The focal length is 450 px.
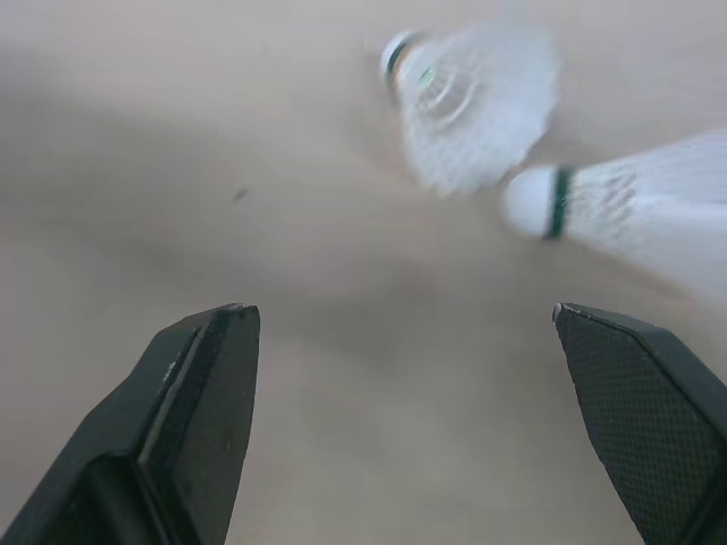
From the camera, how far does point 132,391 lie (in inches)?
2.39

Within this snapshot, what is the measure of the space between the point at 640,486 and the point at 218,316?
7.6 cm

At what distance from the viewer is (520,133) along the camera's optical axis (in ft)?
0.580

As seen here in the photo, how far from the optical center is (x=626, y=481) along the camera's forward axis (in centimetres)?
7.5

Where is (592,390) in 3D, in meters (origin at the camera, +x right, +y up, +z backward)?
(0.044, -0.023, -0.086)

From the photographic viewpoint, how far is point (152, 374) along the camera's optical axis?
0.207ft

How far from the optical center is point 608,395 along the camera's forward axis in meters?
0.080

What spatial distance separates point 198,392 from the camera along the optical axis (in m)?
0.063

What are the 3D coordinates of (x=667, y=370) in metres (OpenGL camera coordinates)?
(0.044, -0.014, -0.064)

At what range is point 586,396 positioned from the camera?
88 mm

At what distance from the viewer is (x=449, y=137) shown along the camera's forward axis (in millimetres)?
180

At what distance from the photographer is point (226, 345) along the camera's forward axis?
7.6cm

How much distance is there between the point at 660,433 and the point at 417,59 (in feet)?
0.534

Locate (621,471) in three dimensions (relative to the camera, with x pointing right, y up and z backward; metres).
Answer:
(0.044, -0.034, -0.076)
